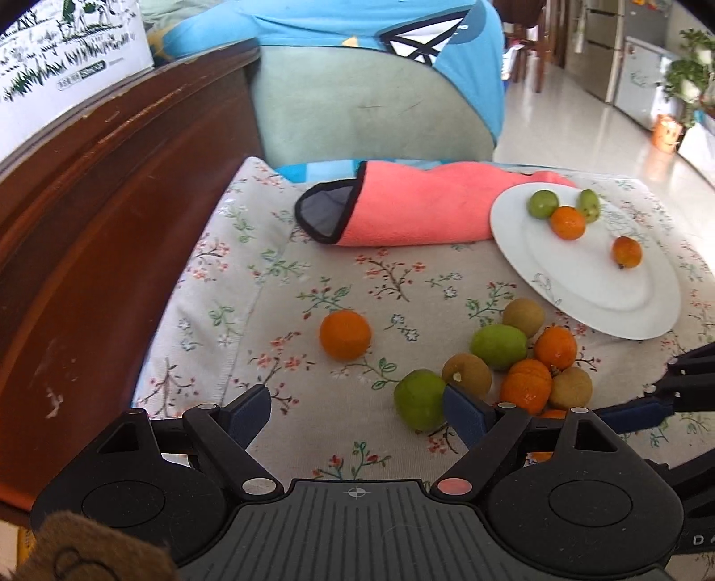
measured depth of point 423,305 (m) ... 0.233
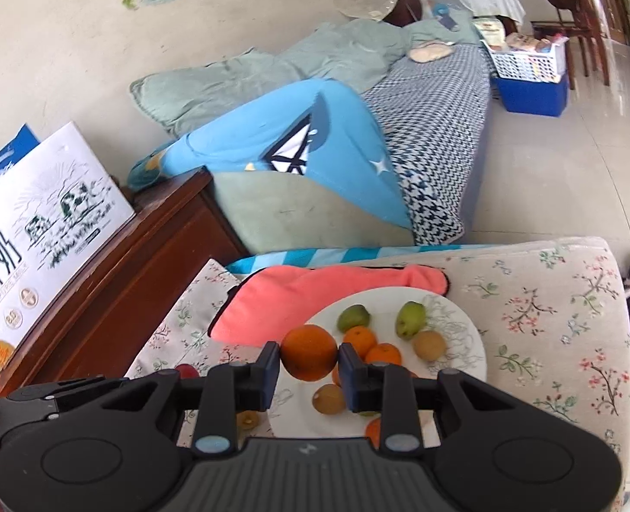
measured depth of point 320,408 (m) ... 0.253
